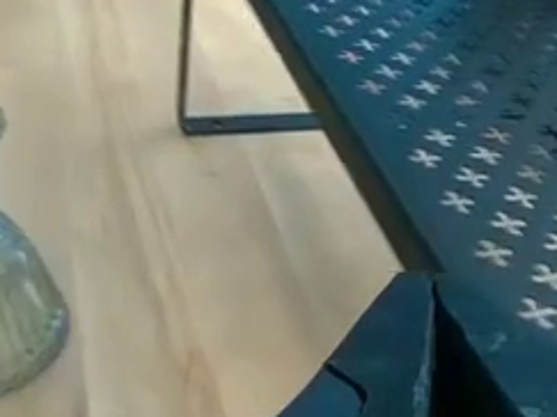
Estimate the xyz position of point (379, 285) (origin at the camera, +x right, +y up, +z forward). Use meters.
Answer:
(0.046, -0.034, 0.332)

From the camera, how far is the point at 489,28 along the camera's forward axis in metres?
0.229

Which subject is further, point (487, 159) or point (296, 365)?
point (296, 365)

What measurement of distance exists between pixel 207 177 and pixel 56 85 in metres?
0.118

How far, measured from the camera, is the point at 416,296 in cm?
9.5

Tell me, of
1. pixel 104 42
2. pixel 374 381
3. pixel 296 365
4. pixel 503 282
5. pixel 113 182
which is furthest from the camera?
pixel 104 42

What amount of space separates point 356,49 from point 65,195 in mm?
199

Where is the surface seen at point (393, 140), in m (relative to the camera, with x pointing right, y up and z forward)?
(0.026, 0.015, 0.168)

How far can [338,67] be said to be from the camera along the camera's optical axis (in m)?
0.193

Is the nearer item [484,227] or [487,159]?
[484,227]

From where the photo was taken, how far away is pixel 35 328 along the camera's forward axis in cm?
27.8

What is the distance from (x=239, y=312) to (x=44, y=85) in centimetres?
20.3

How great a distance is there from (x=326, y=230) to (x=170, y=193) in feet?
0.253

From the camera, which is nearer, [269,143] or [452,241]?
[452,241]

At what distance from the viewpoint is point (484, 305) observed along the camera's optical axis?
0.092 meters

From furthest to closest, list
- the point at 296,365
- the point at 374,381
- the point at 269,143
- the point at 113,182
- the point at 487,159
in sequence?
the point at 269,143
the point at 113,182
the point at 296,365
the point at 487,159
the point at 374,381

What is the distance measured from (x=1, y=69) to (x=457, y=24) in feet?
0.995

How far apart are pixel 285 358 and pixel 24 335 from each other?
9.4cm

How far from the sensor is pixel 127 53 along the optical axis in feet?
1.565

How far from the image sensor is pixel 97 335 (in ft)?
0.968

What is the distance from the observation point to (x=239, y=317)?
30.9cm

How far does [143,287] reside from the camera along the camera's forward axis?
1.043ft

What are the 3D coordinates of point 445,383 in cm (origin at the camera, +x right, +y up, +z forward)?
(2.0, -2.1, 8.7)
